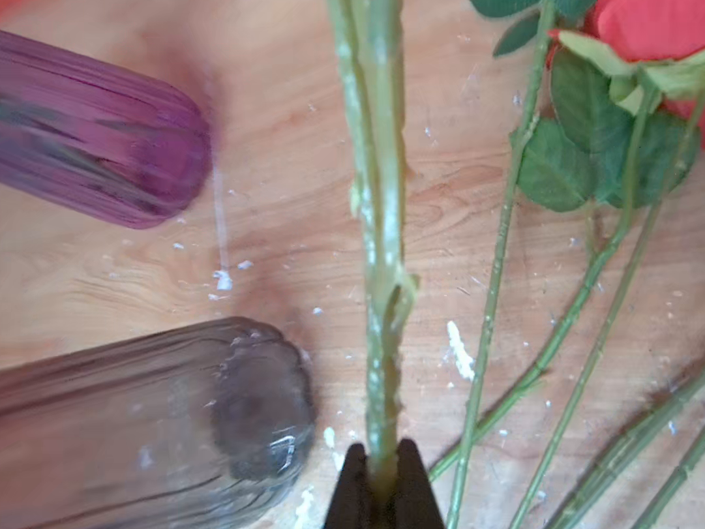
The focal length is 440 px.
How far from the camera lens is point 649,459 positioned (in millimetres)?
181

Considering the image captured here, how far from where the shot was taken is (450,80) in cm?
24.3

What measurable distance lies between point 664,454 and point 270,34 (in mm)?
335

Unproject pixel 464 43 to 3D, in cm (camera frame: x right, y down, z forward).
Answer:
(6.6, -12.1, 23.9)

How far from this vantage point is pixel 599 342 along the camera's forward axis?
17.8 cm

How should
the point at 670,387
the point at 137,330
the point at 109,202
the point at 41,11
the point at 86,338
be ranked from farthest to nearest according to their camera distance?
the point at 41,11
the point at 86,338
the point at 137,330
the point at 109,202
the point at 670,387

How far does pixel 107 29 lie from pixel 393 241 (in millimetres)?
506

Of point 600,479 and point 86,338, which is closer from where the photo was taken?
point 600,479

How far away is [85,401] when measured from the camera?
19.2 cm

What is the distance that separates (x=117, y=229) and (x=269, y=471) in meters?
0.256

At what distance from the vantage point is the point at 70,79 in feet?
0.858

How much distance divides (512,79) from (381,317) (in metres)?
0.193

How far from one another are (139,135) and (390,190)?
0.272 meters

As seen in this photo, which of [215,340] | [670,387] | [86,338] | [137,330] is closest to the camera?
[670,387]

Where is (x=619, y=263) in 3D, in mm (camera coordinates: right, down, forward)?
(122, -1, 192)

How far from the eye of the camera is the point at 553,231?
20.8 centimetres

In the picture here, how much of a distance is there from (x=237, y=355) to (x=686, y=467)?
8.22 inches

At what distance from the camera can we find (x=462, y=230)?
9.14 inches

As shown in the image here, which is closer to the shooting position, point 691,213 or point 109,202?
point 691,213

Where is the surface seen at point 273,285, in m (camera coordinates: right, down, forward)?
(-0.051, 0.011, 0.297)

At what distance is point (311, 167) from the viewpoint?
28.9cm

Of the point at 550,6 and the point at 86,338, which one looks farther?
the point at 86,338

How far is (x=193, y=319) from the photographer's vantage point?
0.333 meters
